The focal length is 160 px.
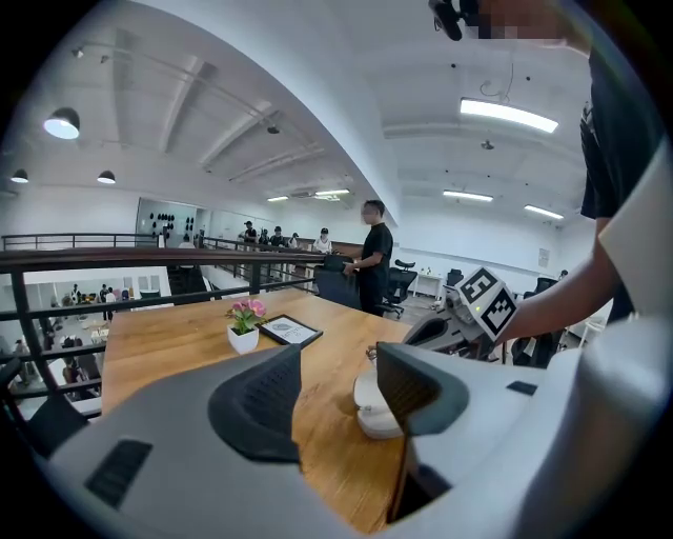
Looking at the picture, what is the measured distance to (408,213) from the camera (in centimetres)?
457.5

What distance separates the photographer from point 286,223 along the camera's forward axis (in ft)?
20.730

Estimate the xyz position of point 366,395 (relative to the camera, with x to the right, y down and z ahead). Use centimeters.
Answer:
(6.0, 26.3, 27.4)

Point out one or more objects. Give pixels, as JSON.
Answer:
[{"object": "railing", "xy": [126, 259]}]

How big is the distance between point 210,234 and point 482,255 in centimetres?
912.7

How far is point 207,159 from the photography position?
3.410m

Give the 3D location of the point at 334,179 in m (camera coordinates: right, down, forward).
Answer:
(-0.082, -2.753, 4.539)

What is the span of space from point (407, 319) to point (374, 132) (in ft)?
10.976

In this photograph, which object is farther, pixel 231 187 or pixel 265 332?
pixel 231 187

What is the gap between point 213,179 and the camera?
448.0 centimetres

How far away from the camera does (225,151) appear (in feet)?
10.706

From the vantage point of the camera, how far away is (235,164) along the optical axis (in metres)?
4.014

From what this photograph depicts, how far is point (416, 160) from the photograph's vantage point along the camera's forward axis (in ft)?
9.847

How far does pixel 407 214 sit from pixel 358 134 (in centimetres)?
350.7

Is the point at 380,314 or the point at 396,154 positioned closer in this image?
the point at 380,314

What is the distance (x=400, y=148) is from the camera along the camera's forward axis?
2.770 meters

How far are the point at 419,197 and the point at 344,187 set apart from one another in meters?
2.392

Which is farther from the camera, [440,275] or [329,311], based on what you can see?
[440,275]
